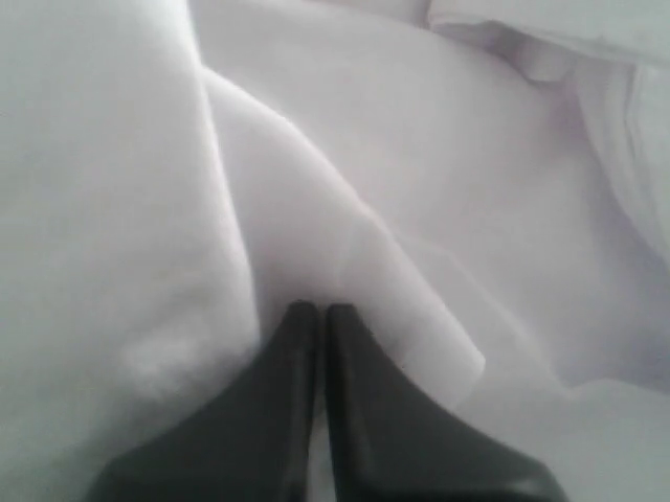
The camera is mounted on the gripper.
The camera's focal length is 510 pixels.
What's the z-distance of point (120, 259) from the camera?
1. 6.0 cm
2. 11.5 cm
2.
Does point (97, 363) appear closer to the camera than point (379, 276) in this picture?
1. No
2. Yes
2.
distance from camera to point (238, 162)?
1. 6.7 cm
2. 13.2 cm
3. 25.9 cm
2.
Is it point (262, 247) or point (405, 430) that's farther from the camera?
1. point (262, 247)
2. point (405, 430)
1.
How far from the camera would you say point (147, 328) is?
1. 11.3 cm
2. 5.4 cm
1.
